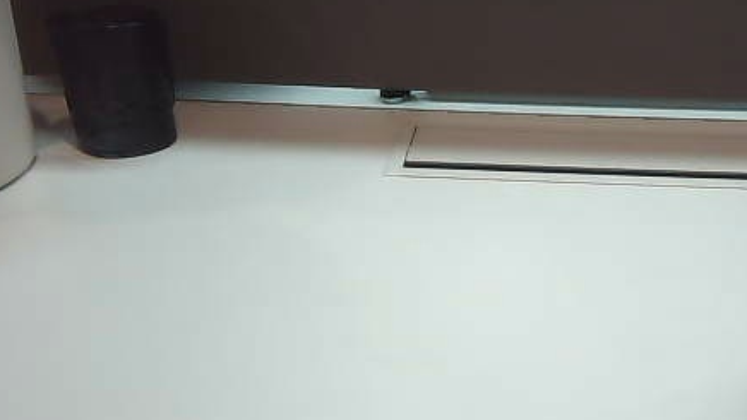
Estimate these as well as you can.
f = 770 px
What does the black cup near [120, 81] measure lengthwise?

roughly 10.8 cm

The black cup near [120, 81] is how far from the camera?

roughly 55.8 cm

